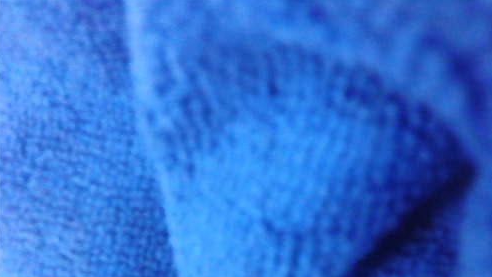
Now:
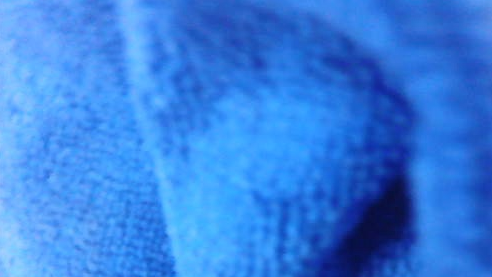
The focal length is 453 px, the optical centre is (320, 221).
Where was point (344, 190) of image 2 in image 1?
moved
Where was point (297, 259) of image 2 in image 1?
moved
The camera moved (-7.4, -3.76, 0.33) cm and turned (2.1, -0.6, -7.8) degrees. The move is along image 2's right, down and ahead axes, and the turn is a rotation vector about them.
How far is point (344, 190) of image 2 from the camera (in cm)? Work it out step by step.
In image 1: it moved, so can't triangulate
Depth by eye: about 8.0 cm
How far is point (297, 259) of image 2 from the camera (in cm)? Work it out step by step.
In image 1: it moved, so can't triangulate
Depth by eye: about 8.1 cm
